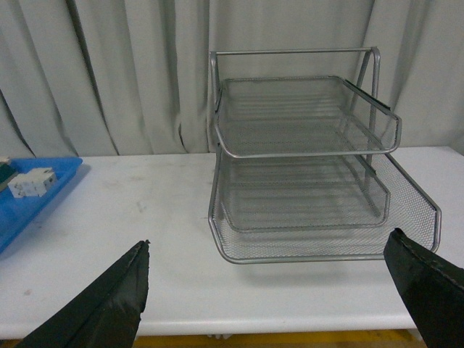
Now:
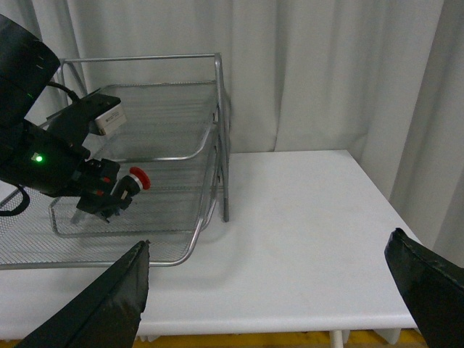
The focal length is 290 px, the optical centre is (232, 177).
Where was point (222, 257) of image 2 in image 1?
hidden
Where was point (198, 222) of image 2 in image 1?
moved
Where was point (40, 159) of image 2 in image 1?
moved
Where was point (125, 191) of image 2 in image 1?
moved
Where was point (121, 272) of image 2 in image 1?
on the gripper
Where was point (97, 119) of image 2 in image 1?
moved
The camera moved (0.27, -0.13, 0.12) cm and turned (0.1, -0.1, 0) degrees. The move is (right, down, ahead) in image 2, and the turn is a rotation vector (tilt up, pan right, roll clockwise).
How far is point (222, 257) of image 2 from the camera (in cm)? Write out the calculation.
Match in image 1: hidden, so can't triangulate
Depth by eye ≈ 45.3 cm
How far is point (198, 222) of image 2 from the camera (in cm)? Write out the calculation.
Match in image 1: it moved, so can't triangulate
Depth by eye ≈ 32.0 cm
